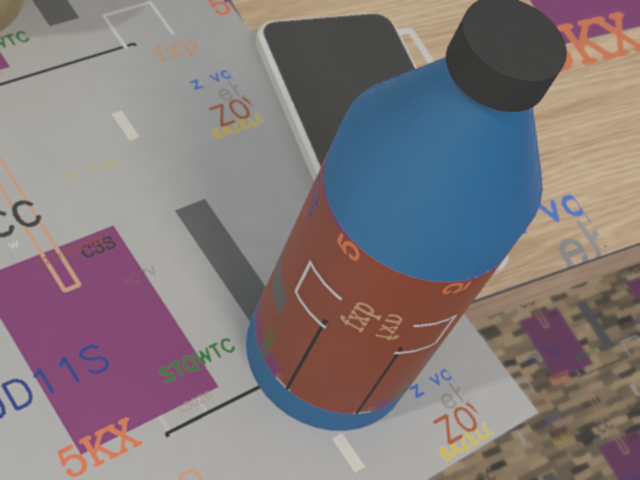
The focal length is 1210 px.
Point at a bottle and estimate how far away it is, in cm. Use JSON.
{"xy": [406, 221], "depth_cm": 34.5}
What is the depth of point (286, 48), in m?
0.537
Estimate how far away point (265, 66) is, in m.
0.536
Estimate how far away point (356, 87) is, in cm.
53.6
